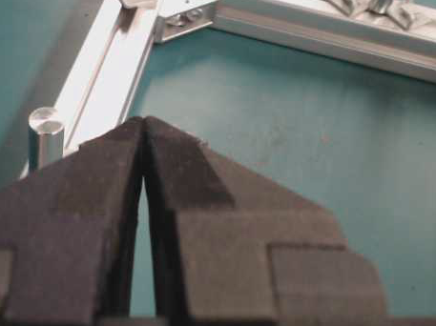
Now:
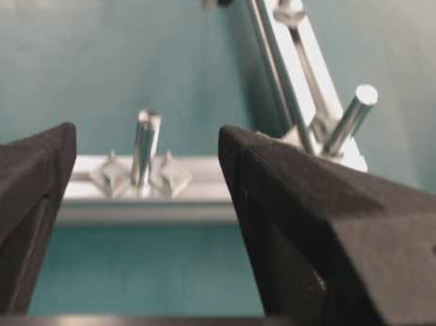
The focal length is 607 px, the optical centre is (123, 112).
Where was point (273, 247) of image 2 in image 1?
on the gripper
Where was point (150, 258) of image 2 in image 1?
out of view
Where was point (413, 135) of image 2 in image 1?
out of view
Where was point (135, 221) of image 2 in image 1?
out of view
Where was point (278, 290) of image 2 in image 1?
on the gripper
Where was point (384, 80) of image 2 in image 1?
out of view
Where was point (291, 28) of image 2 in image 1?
out of view
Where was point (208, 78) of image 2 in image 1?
out of view
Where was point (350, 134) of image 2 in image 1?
out of view
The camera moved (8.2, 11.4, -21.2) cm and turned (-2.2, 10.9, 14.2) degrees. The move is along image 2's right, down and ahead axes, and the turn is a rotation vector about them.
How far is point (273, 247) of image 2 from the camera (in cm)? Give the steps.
Same point in image 1: it moves with the camera, so can't triangulate
Depth ≈ 12.8 cm
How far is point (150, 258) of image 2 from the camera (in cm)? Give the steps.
Same point in image 1: out of view, so can't triangulate
Depth ≈ 35.2 cm
